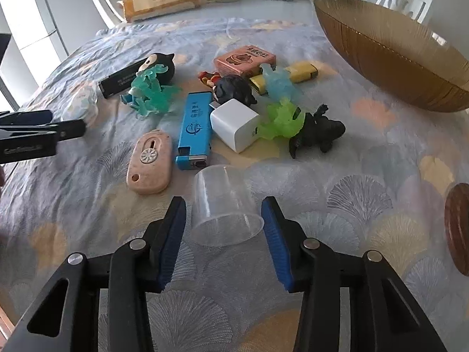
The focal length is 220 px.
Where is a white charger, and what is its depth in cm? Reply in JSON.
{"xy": [235, 121], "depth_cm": 15.0}
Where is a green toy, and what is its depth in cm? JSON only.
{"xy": [282, 123], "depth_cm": 14.4}
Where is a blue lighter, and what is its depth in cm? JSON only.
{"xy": [194, 147], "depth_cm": 15.8}
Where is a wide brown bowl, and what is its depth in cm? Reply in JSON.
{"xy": [395, 52], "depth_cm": 11.9}
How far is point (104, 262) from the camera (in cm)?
6.8
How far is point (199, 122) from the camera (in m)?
0.173
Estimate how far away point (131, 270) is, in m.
0.061
